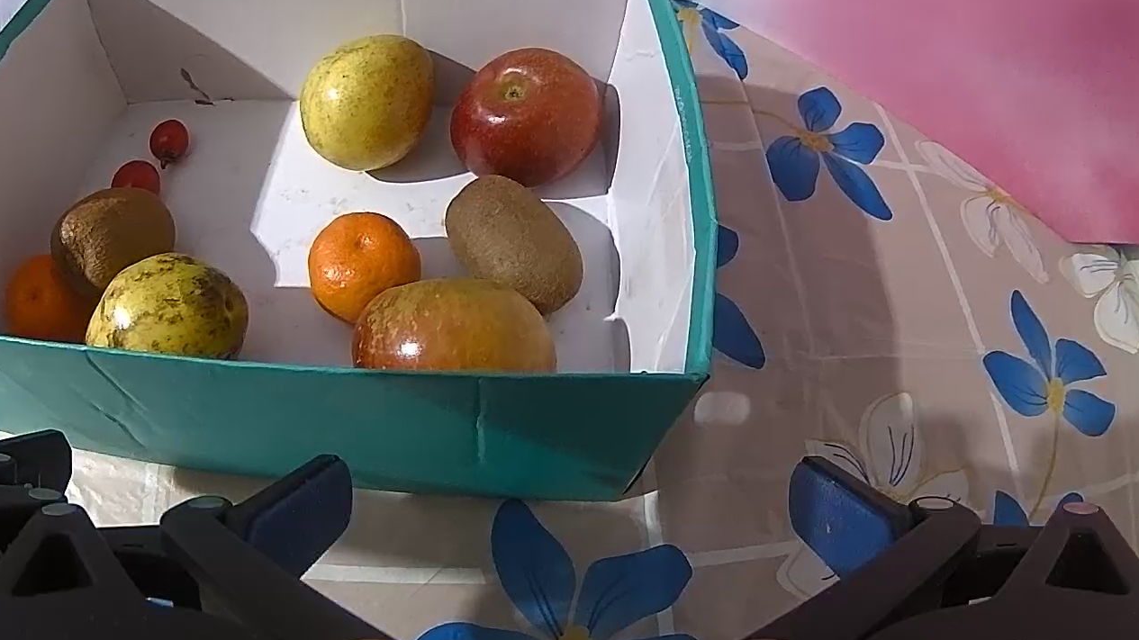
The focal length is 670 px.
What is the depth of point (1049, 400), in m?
0.299
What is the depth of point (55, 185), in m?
0.262
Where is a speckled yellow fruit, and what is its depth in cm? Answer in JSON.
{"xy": [366, 101], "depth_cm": 27.2}
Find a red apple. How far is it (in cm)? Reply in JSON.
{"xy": [526, 117], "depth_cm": 28.5}
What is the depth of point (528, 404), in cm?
16.3
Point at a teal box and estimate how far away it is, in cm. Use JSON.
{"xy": [206, 31], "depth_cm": 28.8}
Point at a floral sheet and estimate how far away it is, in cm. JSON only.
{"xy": [907, 329], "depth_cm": 30.9}
